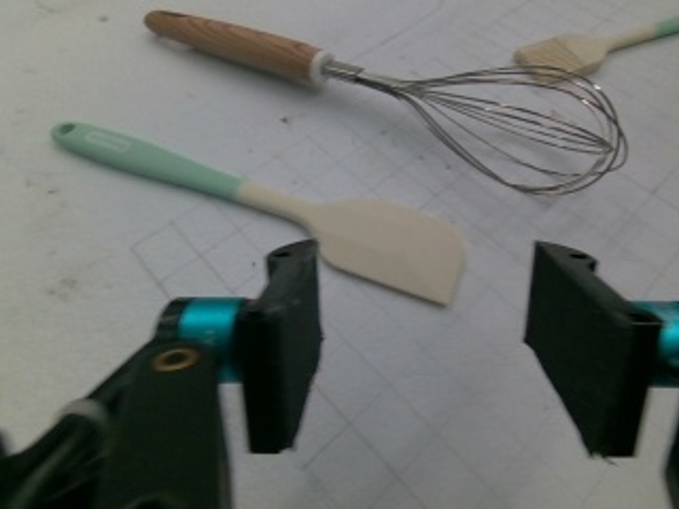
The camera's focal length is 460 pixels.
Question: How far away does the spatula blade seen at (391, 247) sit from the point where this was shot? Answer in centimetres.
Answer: 19.7 centimetres

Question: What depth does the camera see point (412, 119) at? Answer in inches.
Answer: 9.5 inches

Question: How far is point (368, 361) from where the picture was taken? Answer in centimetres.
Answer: 17.2 centimetres

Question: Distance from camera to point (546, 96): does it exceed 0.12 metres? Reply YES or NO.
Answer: YES

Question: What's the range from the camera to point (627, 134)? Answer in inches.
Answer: 9.0 inches

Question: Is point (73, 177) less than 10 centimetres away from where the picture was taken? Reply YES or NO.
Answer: NO

